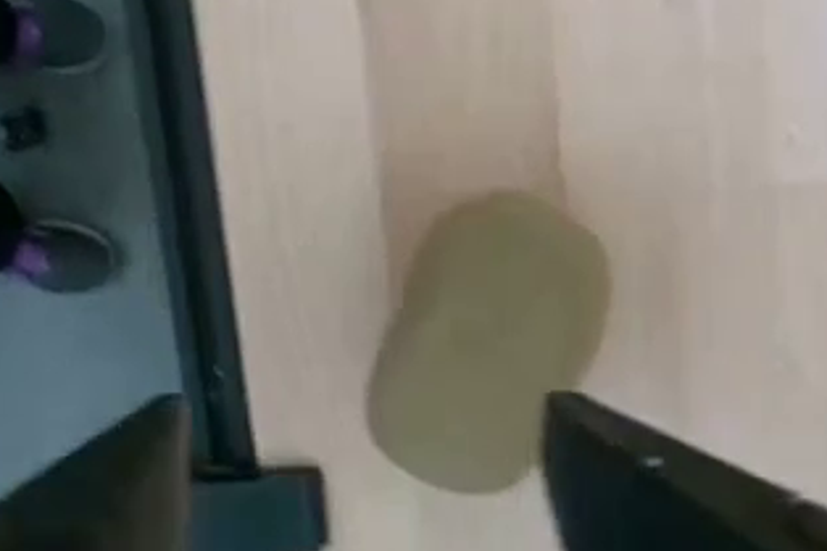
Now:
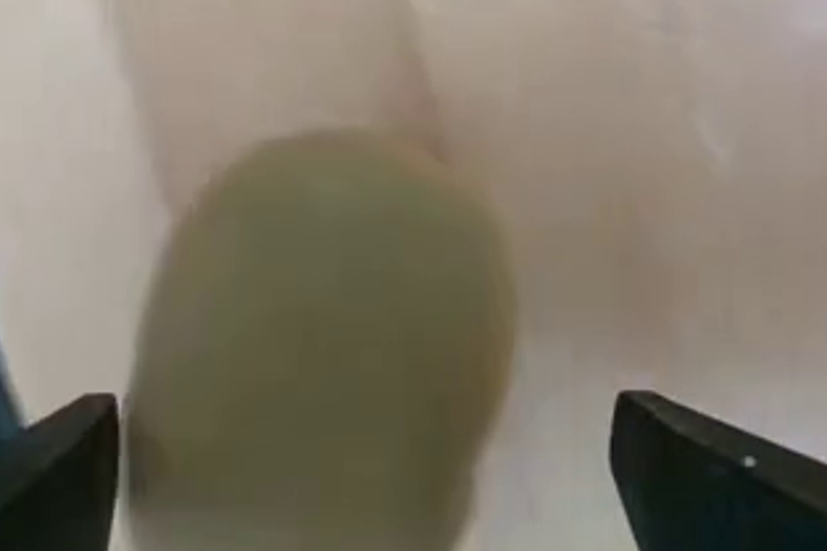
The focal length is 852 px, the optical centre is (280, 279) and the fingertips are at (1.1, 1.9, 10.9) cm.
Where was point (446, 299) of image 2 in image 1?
[567, 304]
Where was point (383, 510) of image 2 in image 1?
[514, 414]
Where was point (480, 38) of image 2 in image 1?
[596, 140]
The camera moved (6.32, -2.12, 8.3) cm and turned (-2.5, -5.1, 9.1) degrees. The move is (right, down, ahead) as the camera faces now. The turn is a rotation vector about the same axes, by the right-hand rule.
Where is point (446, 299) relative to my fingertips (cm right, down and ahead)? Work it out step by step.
In image 1: (567, 304)
Lens distortion: small
Corrected for the turn = (567, 304) rotated by (2.5, 5.1, -9.1) degrees = (652, 214)
Parallax in x = 652 - 446 = 206 px
Pixels from centre = 652 - 280 = 372 px
Depth = (focal length · move right - pixels from centre · move ahead) / parallax = (852 · 6.32 - 372 · 8.3) / 206 = (5384.64 - 3087.6) / 206 = 2297.04 / 206 = 11.2 cm
Right of the camera = (x - centre x) · depth / focal length = (446 - 280) · 11.2 / 852 = 2.2 cm
Down from the camera = (y - centre y) · depth / focal length = (299 - 279) · 11.2 / 852 = 0.3 cm
From the fingertips = (right, down, depth) - fingertips = (2.2, 0.3, 11.2) - (1.1, 1.9, 10.9) = (1.1, -1.6, 0.3) cm
If I closed now, would that point be between the fingertips? maybe
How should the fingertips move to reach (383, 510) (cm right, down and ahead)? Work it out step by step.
In image 1: (514, 414)
Lens distortion: small
Corrected for the turn = (514, 414) rotated by (2.5, 5.1, -9.1) degrees = (612, 334)
Parallax in x = 612 - 383 = 229 px
Pixels from centre = 612 - 280 = 332 px
Depth = (focal length · move right - pixels from centre · move ahead) / parallax = (852 · 6.32 - 332 · 8.3) / 229 = (5384.64 - 2755.6) / 229 = 2629.04 / 229 = 11.5 cm
Right of the camera = (x - centre x) · depth / focal length = (383 - 280) · 11.5 / 852 = 1.4 cm
Down from the camera = (y - centre y) · depth / focal length = (510 - 279) · 11.5 / 852 = 3.1 cm
From the fingertips = (right, down, depth) - fingertips = (1.4, 3.1, 11.5) - (1.1, 1.9, 10.9) = (0.3, 1.2, 0.6) cm
If I closed now, would that point be between the fingertips? maybe
